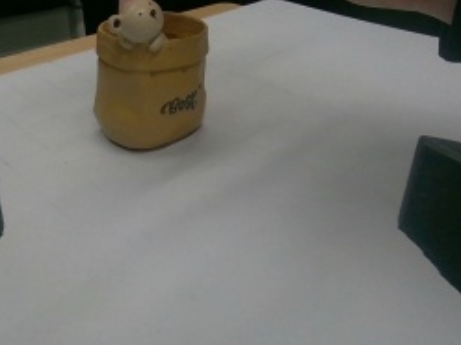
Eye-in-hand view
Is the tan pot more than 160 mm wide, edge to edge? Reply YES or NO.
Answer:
NO
